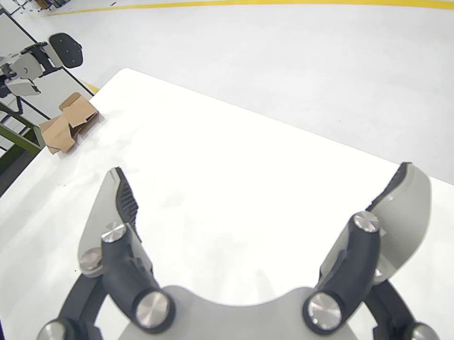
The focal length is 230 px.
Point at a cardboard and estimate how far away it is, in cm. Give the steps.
Position in the image: (60, 132)
Edge pixels: (46, 145), (89, 102)
Apparent size = √((89 − 46)² + (145 − 102)²) = 61 px
True size ≈ 15.3 cm
Depth = focal length × true size ÷ apparent size = 230 × 15.3 ÷ 61 = 57.7 cm
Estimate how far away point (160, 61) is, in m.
1.90
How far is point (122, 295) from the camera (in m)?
0.06
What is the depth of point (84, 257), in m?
0.07
